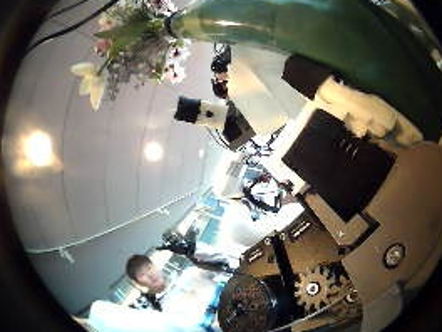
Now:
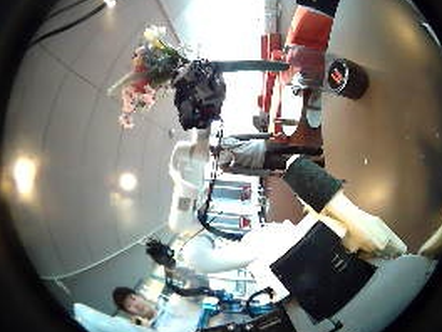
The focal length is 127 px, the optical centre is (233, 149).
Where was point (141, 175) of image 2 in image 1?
[168, 145]
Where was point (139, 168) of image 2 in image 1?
[166, 139]
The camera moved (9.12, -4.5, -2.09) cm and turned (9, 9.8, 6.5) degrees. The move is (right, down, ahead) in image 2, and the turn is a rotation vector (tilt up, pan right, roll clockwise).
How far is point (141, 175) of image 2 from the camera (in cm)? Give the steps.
Match in image 1: (168, 145)
Lens distortion: too large to triangulate
Depth ≈ 183.3 cm
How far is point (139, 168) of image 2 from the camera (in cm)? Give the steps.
Match in image 1: (166, 139)
Lens distortion: too large to triangulate
Depth ≈ 180.1 cm
